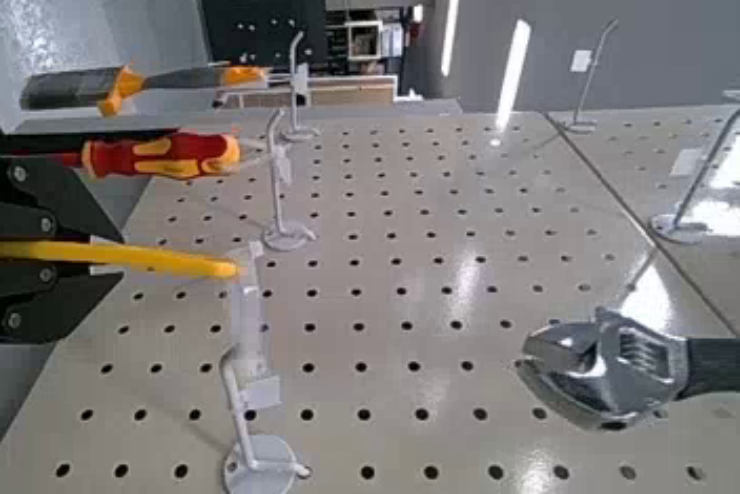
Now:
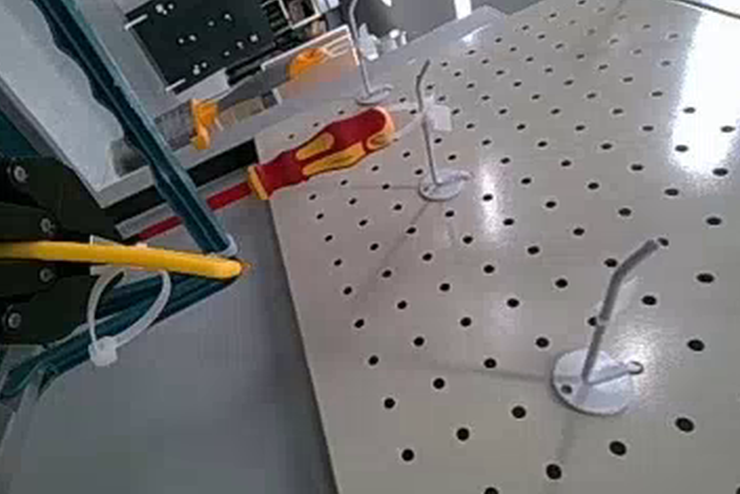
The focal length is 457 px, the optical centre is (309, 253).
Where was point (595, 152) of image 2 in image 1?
[426, 261]
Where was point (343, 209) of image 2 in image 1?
[194, 222]
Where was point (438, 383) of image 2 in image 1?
[139, 414]
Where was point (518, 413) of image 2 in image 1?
[180, 472]
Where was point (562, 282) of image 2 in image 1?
[308, 367]
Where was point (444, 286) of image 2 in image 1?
[216, 328]
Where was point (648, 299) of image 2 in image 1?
[363, 413]
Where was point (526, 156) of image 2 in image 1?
[371, 241]
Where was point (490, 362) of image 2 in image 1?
[195, 414]
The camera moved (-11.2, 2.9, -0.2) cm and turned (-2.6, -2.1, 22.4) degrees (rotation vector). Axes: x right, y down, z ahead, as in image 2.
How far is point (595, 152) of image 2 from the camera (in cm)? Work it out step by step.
Same point in image 1: (426, 261)
Lens distortion: small
Without the rotation = (426, 261) rotated by (2.6, 2.1, -22.4) degrees = (434, 192)
Parallax in x = 434 − 595 = -161 px
Pixels from centre = 434 − 309 = 125 px
Depth = (focal length × move right − pixels from centre × move ahead) ÷ parallax = (457 × (-11.2) − 125 × (-0.2)) ÷ (-161) = (-5118.4 − (-25)) ÷ (-161) = -5093.4 ÷ (-161) = 31.6 cm
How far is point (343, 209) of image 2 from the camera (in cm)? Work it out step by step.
Same point in image 1: (194, 222)
Lens distortion: small
Without the rotation = (194, 222) rotated by (2.6, 2.1, -22.4) degrees = (204, 245)
Parallax in x = 204 − 343 = -139 px
Pixels from centre = 204 − 309 = -105 px
Depth = (focal length × move right − pixels from centre × move ahead) ÷ parallax = (457 × (-11.2) − (-105) × (-0.2)) ÷ (-139) = (-5118.4 − 21) ÷ (-139) = -5139.4 ÷ (-139) = 37.0 cm
